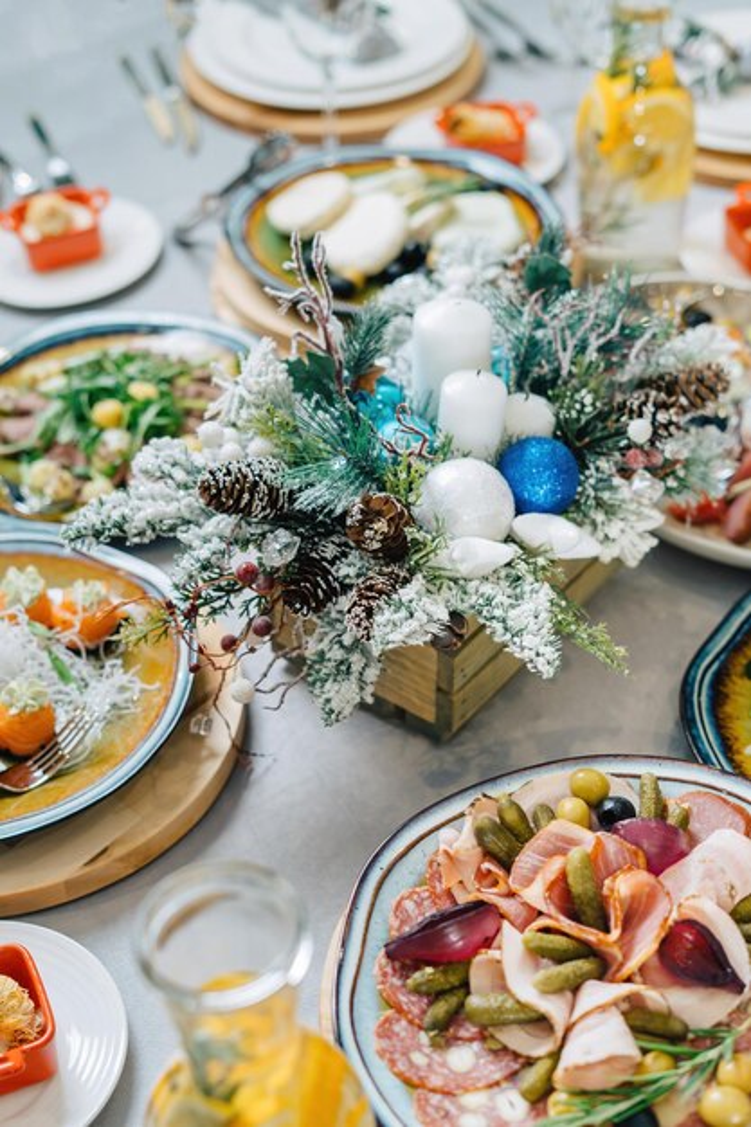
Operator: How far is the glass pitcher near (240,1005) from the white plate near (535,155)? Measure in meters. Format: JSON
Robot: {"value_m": 1.15}
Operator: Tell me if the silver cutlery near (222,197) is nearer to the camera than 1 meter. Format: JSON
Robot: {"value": false}
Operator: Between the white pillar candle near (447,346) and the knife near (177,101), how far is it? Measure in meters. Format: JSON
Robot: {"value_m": 0.76}
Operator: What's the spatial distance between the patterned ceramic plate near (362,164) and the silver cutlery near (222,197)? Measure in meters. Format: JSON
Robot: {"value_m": 0.15}
